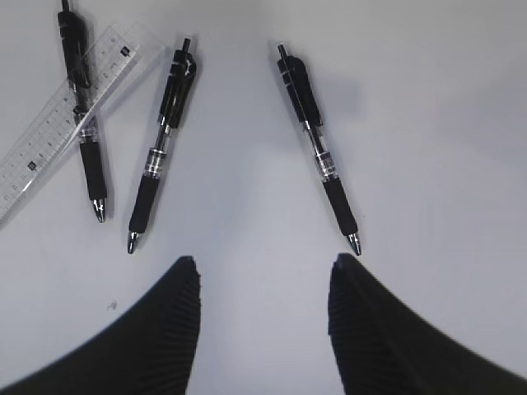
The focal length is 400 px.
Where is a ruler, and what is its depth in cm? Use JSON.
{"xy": [112, 57], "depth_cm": 25.8}
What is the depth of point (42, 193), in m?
0.280
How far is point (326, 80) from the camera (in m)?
0.268
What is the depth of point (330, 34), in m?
0.265
